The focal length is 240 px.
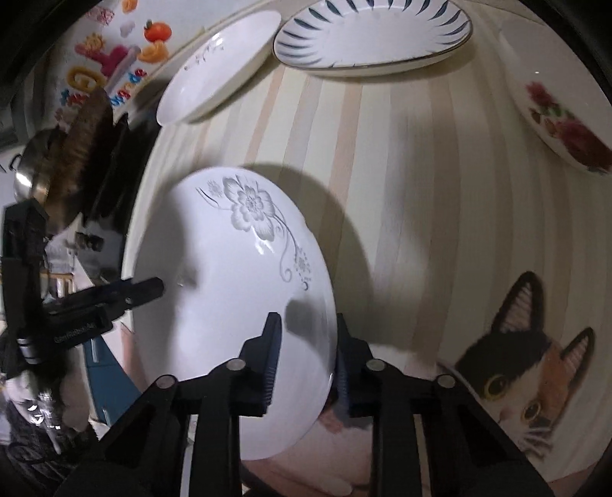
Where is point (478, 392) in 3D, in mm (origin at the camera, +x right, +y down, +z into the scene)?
(98, 74, 88)

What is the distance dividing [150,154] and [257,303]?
319mm

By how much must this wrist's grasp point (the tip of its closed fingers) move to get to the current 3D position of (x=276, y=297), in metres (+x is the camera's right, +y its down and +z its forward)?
(-0.017, -0.014, 0.013)

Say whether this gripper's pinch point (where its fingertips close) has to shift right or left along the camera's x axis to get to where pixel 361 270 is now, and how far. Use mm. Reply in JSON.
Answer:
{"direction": "right", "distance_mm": 31}

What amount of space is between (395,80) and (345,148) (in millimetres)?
72

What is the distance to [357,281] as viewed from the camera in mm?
128

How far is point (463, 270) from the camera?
0.102 meters

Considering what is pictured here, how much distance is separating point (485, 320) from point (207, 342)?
20.0 cm

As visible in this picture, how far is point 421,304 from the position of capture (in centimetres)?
11.2

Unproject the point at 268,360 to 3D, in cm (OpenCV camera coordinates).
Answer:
(-1.3, 3.8, 8.2)

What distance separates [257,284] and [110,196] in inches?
14.08

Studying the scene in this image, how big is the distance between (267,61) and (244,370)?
0.283 meters

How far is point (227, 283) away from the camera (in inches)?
6.60

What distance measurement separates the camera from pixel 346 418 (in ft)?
0.394

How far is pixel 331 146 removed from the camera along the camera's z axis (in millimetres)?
143

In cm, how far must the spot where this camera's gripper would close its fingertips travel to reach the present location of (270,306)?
2.7

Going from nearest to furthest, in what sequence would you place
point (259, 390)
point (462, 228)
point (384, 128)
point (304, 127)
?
point (259, 390), point (462, 228), point (384, 128), point (304, 127)

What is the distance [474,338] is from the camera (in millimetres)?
95

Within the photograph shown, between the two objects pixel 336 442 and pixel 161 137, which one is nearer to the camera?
pixel 336 442

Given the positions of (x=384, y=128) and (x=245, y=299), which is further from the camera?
(x=245, y=299)

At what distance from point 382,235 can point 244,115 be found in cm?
17.1

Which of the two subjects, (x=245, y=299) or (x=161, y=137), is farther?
(x=161, y=137)

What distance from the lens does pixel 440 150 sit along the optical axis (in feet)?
0.360

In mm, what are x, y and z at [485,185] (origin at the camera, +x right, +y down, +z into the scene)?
(102, -42, 96)

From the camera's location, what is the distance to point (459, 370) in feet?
0.317

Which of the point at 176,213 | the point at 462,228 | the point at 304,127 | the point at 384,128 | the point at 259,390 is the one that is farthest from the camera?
the point at 176,213

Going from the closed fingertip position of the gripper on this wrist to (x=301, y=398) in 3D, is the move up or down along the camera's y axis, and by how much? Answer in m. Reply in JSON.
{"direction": "down", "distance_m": 0.039}
